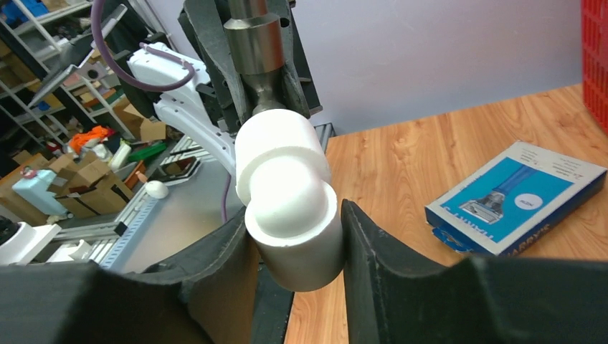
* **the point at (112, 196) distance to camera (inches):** 103.8
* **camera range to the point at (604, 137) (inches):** 17.6
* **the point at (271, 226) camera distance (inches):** 4.2
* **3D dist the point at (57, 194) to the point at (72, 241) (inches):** 93.5
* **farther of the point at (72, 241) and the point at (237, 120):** point at (72, 241)
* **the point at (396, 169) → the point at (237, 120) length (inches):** 16.1
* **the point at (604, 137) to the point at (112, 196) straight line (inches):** 119.2
